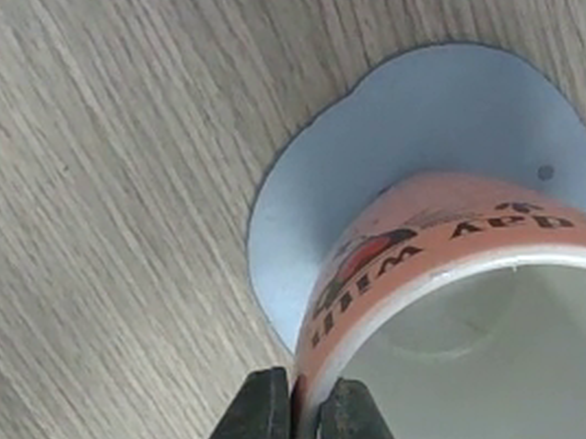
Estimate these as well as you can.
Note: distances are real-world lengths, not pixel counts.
how far between the point at [357, 62] and the point at [217, 239] It's about 2.0 inches.
what depth is the point at [355, 62] at Maybe 8.0 inches.
In the actual world, the point at [534, 112] is how far from the point at [265, 217]? The distance is about 2.5 inches.
For the log: distance between the point at [355, 62] and the point at [103, 339]? I'd say 3.5 inches.
Find the depth of the point at [217, 239]. 8.6 inches or so.
